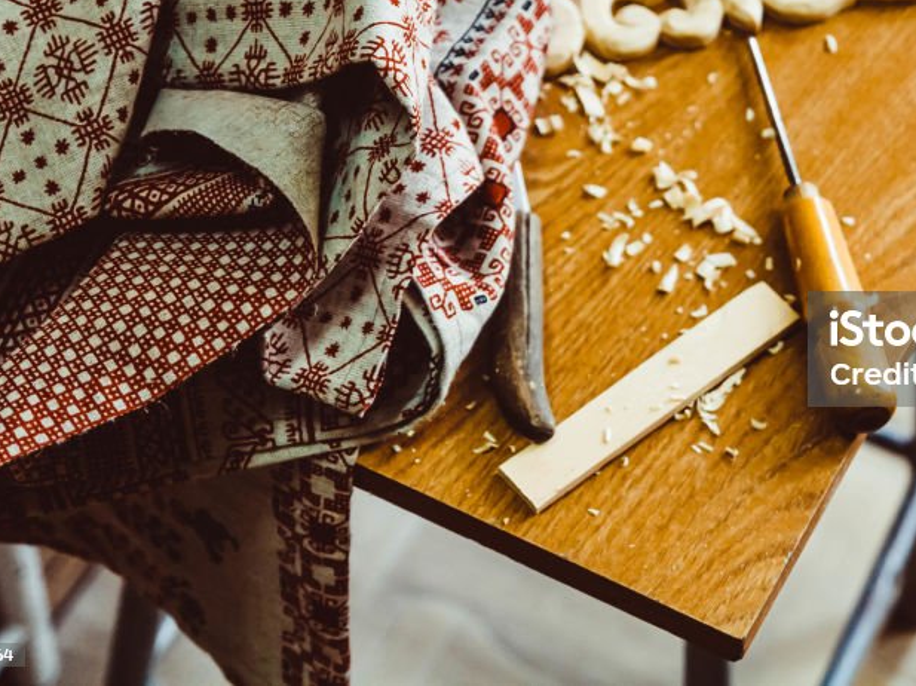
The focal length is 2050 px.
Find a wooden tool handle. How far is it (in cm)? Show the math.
Position in the image: (833, 278)
Edge pixels: (799, 186), (872, 429)
Span in the image = √((872 − 799)² + (429 − 186)²) = 254 px
Physical span ≈ 12.9 cm
Depth = focal length × physical span ÷ span in the image = 2050 × 12.9 ÷ 254 = 104.1 cm
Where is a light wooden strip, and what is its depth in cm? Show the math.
Position in the image: (649, 394)
Edge pixels: (518, 492), (783, 300)
Span in the image = √((783 − 518)² + (492 − 300)²) = 327 px
Physical span ≈ 16.3 cm
Depth = focal length × physical span ÷ span in the image = 2050 × 16.3 ÷ 327 = 102.2 cm
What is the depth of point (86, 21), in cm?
98.0
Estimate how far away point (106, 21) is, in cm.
98.0
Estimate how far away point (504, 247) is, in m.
1.030
